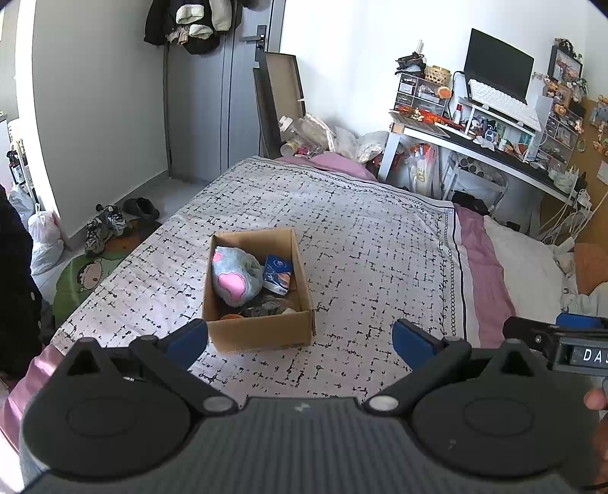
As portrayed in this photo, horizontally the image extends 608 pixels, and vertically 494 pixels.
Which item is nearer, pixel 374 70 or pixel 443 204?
pixel 443 204

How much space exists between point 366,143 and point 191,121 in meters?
1.175

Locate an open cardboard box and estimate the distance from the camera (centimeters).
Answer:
[262, 333], 39.9 centimeters

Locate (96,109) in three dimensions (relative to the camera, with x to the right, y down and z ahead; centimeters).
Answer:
(-109.2, -76.7, 106.8)

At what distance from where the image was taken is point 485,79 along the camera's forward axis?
0.928 metres

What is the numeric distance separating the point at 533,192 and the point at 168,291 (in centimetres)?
174.5

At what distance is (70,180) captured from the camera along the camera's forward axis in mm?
1086

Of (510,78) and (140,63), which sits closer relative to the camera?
(510,78)

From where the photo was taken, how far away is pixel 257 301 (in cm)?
49.1

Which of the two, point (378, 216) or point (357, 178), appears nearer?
point (378, 216)

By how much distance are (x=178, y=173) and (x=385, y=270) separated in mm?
1778

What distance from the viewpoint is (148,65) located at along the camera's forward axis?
127.0 centimetres

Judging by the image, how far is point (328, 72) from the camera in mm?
1219

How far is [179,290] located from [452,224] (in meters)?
0.811

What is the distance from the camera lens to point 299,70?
4.123ft

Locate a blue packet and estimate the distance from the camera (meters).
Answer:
(278,273), 0.530 meters

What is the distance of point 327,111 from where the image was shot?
1354 millimetres

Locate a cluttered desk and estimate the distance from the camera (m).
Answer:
(475,140), 0.924 m

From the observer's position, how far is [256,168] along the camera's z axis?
0.962 meters

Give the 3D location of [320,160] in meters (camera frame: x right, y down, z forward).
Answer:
(0.077, -0.369, 1.080)

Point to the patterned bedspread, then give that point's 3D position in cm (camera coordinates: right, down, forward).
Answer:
(361, 243), at (14.8, -2.5, 68.0)
